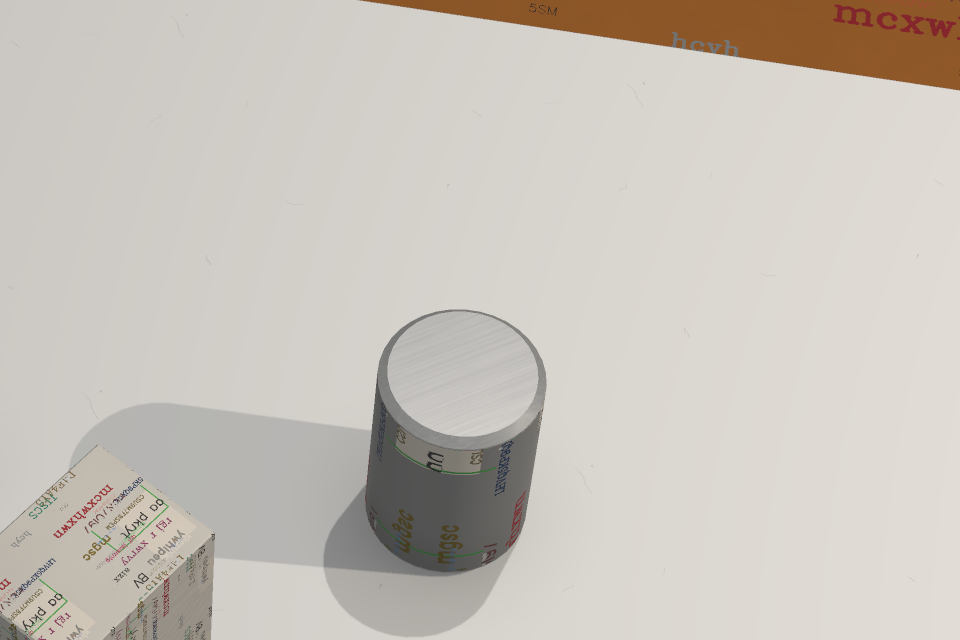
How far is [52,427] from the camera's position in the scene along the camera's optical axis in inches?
68.76

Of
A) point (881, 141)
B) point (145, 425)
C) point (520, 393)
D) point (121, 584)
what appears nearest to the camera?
point (121, 584)

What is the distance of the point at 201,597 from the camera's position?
154.5 centimetres

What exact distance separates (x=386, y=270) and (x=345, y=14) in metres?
0.159

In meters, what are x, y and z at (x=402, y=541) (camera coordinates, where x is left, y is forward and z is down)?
(0.035, 1.703, 0.100)

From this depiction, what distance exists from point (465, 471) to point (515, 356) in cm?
5.5

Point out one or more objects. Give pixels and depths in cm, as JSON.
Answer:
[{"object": "can", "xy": [454, 439], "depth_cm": 162.9}]

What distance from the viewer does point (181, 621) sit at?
5.060 ft

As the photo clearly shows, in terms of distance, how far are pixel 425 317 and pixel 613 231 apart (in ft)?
0.649

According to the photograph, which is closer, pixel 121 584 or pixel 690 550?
pixel 121 584

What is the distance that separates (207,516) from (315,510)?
49mm

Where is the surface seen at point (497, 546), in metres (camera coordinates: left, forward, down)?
(-0.008, 1.709, 0.102)

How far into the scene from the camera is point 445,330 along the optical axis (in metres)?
1.661

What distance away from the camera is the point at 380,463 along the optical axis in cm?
167.6

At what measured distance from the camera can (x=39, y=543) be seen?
1504mm

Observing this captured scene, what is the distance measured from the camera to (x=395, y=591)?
1.710 meters

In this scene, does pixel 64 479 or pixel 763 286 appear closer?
pixel 64 479

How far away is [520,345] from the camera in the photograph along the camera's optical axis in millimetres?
1659
